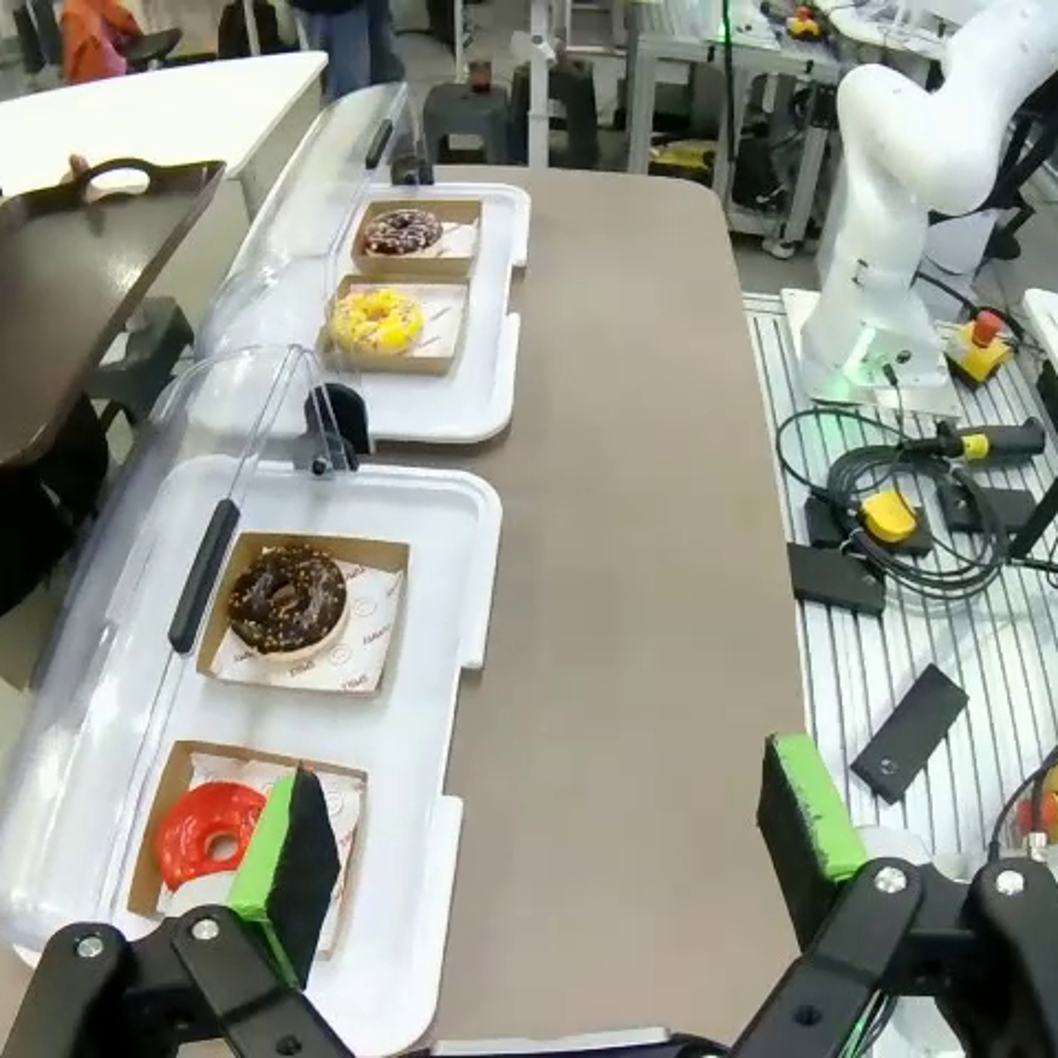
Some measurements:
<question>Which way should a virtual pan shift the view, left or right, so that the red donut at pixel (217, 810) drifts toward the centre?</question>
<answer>left</answer>
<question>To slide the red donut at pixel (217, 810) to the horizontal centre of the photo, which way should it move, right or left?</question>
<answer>right</answer>
